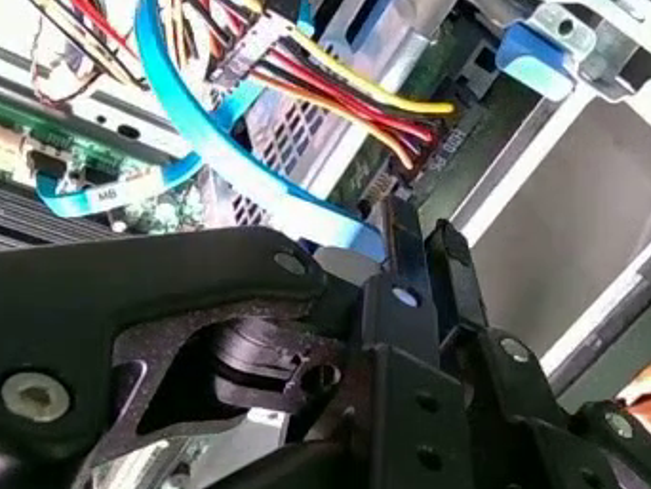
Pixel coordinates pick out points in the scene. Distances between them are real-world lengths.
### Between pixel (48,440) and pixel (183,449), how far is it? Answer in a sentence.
As the crow flies, pixel (183,449) to pixel (48,440) is 36.6 cm.

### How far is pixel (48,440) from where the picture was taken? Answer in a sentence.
The image puts pixel (48,440) at a depth of 6.7 cm.

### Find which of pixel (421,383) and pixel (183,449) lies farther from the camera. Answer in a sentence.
Looking at pixel (421,383) and pixel (183,449), the one further back is pixel (183,449).

